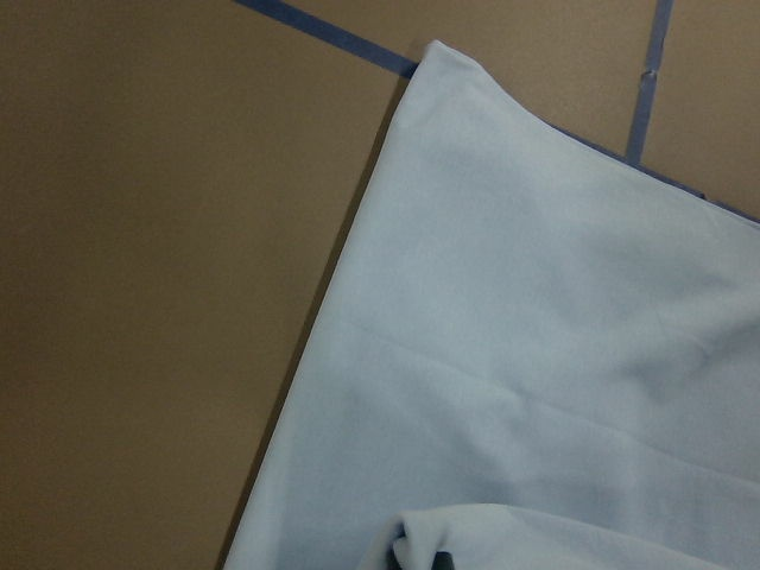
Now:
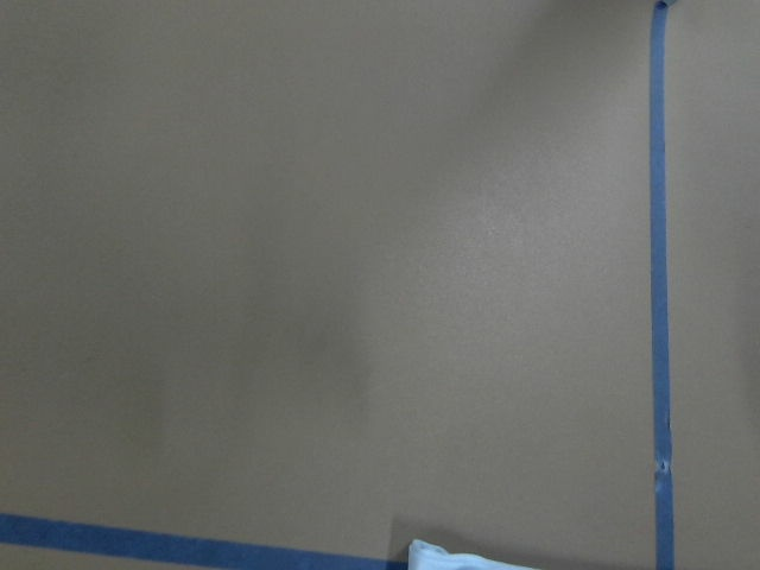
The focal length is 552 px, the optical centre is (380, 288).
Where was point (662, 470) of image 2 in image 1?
[648, 74]
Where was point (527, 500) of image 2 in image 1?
[530, 52]
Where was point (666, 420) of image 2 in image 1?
[660, 36]
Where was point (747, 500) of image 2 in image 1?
[716, 117]
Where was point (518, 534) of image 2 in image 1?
[517, 72]
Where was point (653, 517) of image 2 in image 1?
[633, 100]
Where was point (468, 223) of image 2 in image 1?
out of view
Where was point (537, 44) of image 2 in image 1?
out of view
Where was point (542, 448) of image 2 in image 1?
[550, 19]
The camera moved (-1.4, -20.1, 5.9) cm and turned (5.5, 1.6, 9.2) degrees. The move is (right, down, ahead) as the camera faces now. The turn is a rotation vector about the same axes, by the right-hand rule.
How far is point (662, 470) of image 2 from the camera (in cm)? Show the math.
Same point in image 1: (648, 74)
Lens distortion: small
Corrected for the turn = (648, 74) rotated by (-5.5, -1.6, -9.2) degrees = (589, 98)
Shift in y = 98 - 470 = -372 px
Pixels from centre = 98 - 288 = -190 px
Depth = (focal length * move down - pixels from centre * move ahead) / shift = (552 * (-20.1) - (-190) * 5.9) / (-372) = (-11095.2 - (-1121)) / (-372) = -9974.2 / (-372) = 26.8 cm
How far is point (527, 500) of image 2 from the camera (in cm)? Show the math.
Same point in image 1: (530, 52)
Lens distortion: small
Corrected for the turn = (530, 52) rotated by (-5.5, -1.6, -9.2) degrees = (475, 95)
Shift in y = 95 - 500 = -405 px
Pixels from centre = 95 - 288 = -193 px
Depth = (focal length * move down - pixels from centre * move ahead) / shift = (552 * (-20.1) - (-193) * 5.9) / (-405) = (-11095.2 - (-1138.7)) / (-405) = -9956.5 / (-405) = 24.6 cm
